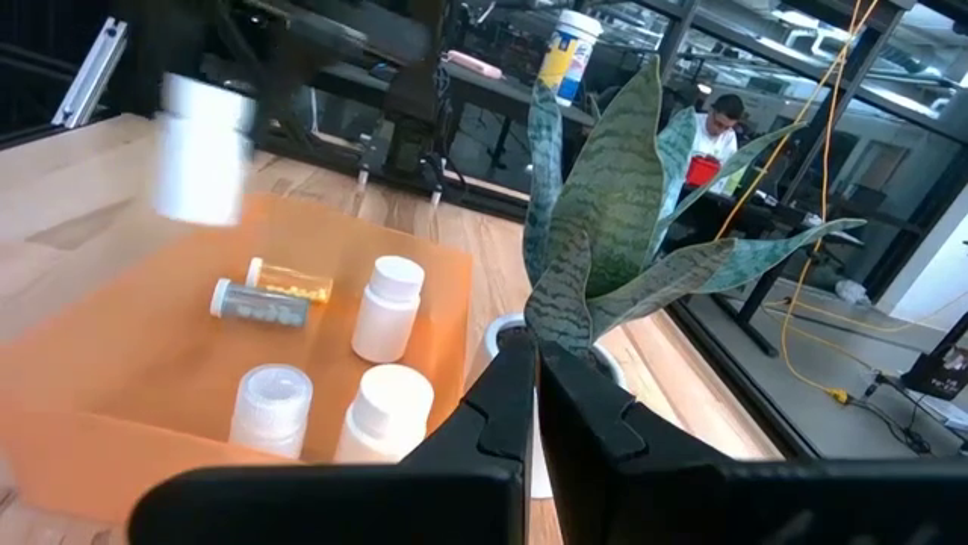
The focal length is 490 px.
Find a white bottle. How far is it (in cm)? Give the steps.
Position in the image: (390, 294)
Edge pixels: (373, 360), (404, 257)
Span in the image = sqrt((404 - 373)**2 + (360 - 257)**2) = 108 px
Real span ~ 7.8 cm
Distance = focal length * real span / span in the image = 490 * 7.8 / 108 = 35.4 cm
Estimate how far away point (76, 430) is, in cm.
17.9
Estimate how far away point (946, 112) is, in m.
3.279
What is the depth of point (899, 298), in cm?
358.4
